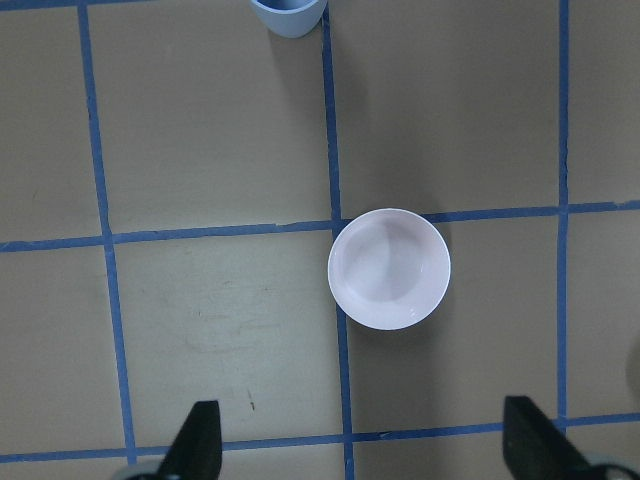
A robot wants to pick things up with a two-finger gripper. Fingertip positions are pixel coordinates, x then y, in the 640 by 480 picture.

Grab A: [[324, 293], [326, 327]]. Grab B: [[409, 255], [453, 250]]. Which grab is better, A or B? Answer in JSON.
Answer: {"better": "B", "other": "finger_hits_object"}

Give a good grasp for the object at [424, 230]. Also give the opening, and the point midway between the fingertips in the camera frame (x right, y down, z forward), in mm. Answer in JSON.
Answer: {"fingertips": [[402, 248], [436, 219]], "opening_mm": 45, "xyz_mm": [99, -8, 475]}

